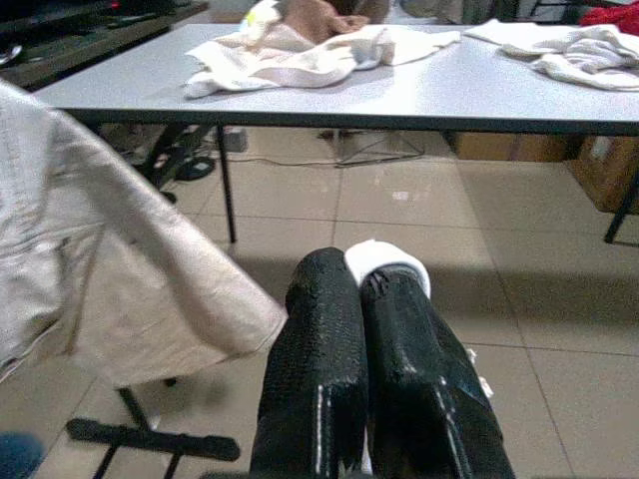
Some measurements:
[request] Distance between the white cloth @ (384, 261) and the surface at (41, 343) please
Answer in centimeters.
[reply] approx 45.0 cm
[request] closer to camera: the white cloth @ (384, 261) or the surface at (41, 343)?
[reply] The white cloth @ (384, 261) is nearer the lens.
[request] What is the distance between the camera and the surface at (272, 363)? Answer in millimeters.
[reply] That's 68 mm.
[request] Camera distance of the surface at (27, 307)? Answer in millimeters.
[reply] The surface at (27, 307) sits about 371 mm away.
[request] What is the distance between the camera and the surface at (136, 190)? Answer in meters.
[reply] About 0.384 m.
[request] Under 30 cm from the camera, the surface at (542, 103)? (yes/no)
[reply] no
